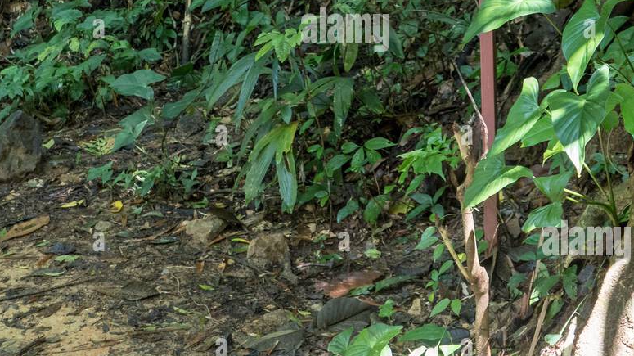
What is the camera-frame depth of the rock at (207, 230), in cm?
457.4
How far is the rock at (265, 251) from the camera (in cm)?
432.8
